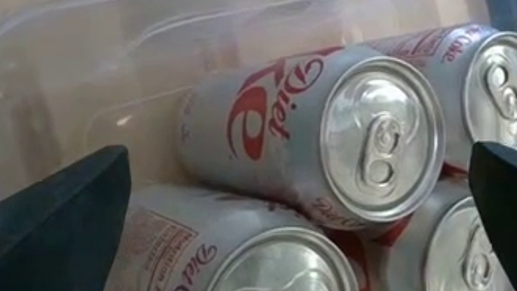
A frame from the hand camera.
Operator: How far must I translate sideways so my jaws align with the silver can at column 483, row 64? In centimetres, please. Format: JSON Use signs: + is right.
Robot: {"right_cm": 7}
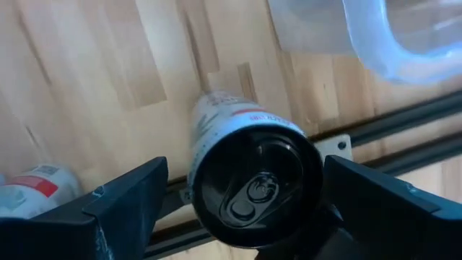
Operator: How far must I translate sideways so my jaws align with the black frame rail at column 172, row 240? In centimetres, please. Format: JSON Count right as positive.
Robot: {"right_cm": -7}
